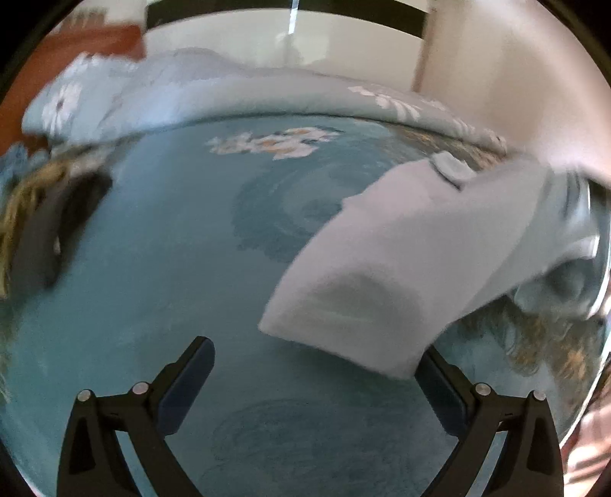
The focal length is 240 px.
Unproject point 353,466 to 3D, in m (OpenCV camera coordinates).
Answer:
(0.025, 0.111, 0.094)

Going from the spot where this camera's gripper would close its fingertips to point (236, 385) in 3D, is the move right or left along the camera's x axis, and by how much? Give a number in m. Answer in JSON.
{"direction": "left", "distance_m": 0.042}

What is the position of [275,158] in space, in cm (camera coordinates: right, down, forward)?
(-4.6, -15.2, 29.9)

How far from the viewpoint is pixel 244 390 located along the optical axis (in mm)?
119

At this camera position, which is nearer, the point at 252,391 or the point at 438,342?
the point at 252,391

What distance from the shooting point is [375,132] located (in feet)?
1.379

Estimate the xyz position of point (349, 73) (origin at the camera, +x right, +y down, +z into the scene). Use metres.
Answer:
(0.304, -1.446, 1.293)

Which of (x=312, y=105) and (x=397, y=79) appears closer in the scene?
(x=312, y=105)

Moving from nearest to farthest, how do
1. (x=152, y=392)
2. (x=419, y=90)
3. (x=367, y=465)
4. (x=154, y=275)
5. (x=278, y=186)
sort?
(x=152, y=392) < (x=367, y=465) < (x=154, y=275) < (x=278, y=186) < (x=419, y=90)

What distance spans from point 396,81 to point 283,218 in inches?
77.59

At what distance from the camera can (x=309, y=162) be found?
0.966 feet

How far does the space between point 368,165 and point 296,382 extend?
29.2cm

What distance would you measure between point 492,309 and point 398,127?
0.500 m

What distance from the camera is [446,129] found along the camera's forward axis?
0.511 m

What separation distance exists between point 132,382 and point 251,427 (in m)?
0.085

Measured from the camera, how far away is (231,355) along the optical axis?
13.2 cm

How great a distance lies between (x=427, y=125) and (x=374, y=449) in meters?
0.701

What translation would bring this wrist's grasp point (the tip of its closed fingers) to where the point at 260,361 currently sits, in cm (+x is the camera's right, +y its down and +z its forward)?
(-2.9, 2.2, 0.1)

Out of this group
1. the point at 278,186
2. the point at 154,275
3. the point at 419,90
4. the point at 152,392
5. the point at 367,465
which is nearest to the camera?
the point at 152,392

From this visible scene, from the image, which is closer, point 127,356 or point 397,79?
point 127,356

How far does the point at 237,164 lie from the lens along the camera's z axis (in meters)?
0.283

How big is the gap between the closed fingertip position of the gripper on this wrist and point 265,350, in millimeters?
32

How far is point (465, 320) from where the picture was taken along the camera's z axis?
0.516 feet

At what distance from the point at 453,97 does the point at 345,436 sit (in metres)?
3.093

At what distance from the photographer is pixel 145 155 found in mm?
311

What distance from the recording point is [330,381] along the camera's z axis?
0.419 feet

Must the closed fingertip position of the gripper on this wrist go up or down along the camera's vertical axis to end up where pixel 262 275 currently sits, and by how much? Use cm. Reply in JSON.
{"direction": "up", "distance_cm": 2.9}
